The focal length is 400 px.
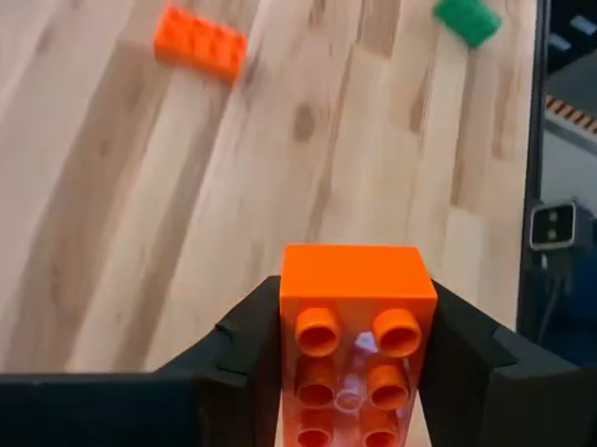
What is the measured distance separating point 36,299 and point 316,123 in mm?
239

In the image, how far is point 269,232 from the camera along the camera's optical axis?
0.310 m

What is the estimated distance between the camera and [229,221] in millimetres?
301

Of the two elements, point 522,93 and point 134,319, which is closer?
point 134,319

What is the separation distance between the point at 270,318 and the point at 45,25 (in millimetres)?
306

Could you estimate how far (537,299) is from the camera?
1.297 ft

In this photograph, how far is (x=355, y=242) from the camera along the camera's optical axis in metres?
0.335

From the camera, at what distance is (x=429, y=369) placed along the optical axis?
0.267 ft

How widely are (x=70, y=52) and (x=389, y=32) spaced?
27.9 centimetres

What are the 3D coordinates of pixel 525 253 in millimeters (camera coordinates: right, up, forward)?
(230, -31, 398)

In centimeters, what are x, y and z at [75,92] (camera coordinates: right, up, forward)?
(-15.3, 9.0, 28.0)

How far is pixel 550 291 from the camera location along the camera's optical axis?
0.398 metres

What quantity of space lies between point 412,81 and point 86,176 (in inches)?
11.76

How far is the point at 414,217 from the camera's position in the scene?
1.182ft

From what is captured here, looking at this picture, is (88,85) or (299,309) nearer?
(299,309)

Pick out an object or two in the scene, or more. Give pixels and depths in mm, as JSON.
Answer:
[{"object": "red brick", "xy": [353, 325], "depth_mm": 83}]

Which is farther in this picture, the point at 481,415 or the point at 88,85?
the point at 88,85

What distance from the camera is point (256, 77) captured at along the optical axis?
0.331m
